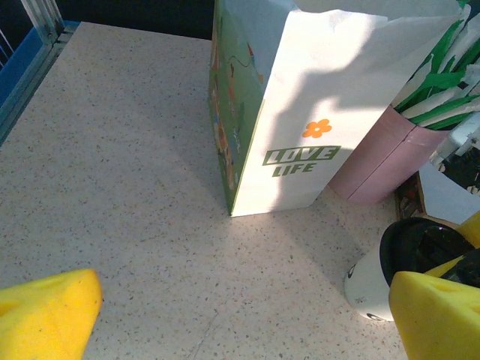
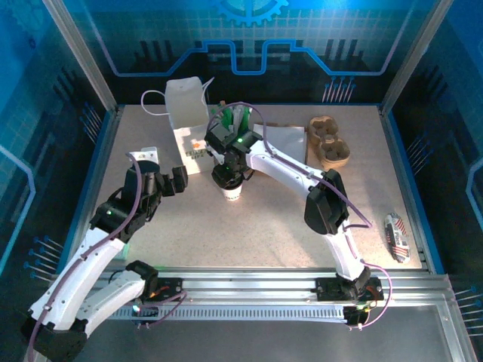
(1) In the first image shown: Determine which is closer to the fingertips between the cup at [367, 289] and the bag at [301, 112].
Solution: The bag.
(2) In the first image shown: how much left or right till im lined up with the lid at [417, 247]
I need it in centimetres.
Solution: Right by 13.9 centimetres.
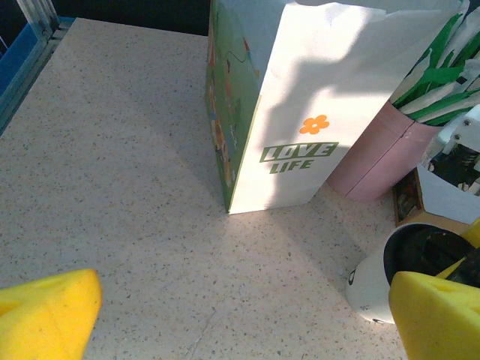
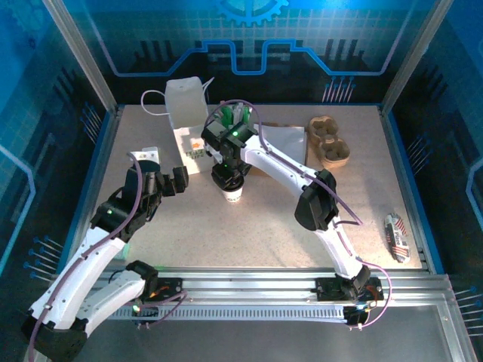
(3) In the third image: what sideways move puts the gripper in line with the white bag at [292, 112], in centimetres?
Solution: Right by 3.6 centimetres.
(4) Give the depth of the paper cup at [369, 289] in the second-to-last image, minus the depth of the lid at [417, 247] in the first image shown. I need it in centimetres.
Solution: 4.1 centimetres.
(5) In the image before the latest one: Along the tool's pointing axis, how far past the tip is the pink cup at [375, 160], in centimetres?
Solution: 23.7 centimetres.
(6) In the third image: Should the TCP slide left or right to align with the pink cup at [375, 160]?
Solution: Right.
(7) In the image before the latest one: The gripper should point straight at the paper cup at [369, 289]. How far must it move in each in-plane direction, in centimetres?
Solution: Right by 11.9 centimetres, down by 14.4 centimetres.
